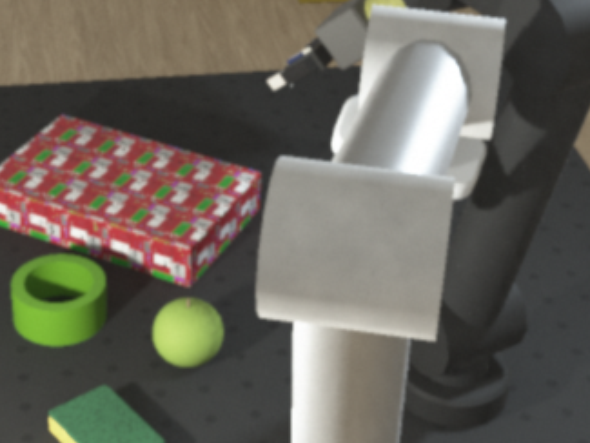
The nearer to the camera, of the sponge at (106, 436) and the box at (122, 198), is the sponge.
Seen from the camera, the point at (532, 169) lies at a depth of 4.2 ft.
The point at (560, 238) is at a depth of 5.8 ft.
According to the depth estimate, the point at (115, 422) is 4.7 ft from the camera.
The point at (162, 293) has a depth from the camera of 5.4 ft.
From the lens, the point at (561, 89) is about 3.9 ft away.
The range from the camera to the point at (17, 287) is 5.2 ft.
